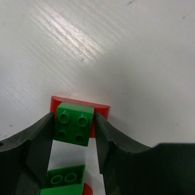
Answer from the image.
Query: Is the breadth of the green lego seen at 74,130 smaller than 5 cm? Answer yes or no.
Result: yes
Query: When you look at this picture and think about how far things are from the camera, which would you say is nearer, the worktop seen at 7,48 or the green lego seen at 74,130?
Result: The green lego is closer.
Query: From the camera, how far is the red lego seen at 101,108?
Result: Close to 15.4 cm.
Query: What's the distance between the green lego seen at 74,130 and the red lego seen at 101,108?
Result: I get 3.6 cm.
